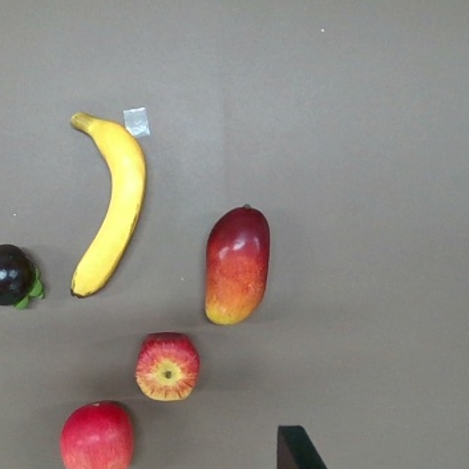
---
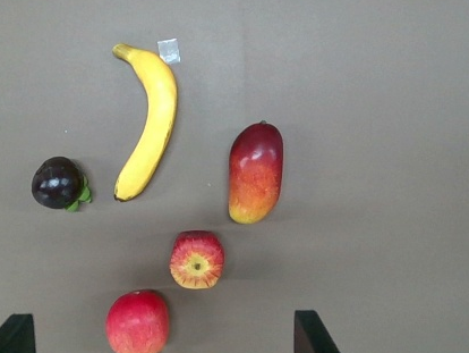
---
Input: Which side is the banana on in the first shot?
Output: left
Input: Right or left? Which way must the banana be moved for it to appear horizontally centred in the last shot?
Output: right
